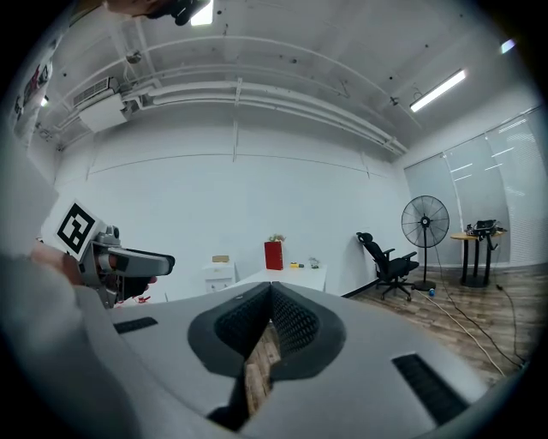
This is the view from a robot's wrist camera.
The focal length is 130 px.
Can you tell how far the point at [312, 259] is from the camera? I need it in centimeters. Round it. The point at [312, 259] sits about 119 centimeters away.
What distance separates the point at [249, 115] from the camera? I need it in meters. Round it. About 1.83 meters from the camera.
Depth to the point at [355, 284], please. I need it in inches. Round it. It's roughly 71 inches from the lens.
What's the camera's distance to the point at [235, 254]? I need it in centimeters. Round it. Looks like 145 centimeters.
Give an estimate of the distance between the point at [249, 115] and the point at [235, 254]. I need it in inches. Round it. Roughly 86 inches.
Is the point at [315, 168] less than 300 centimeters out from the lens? Yes
